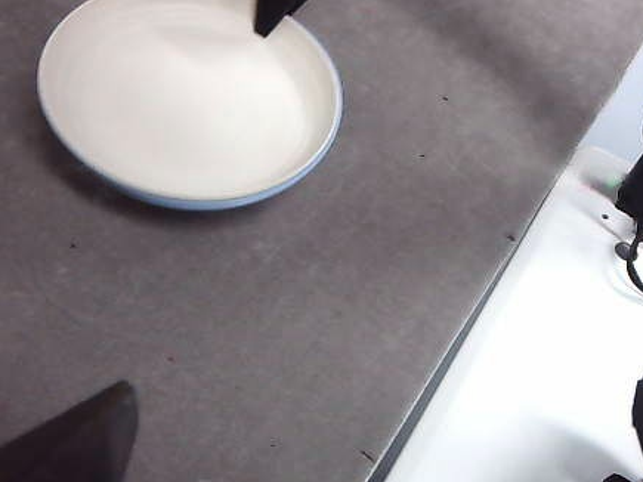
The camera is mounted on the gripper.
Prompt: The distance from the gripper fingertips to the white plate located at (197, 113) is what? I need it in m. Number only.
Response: 0.448

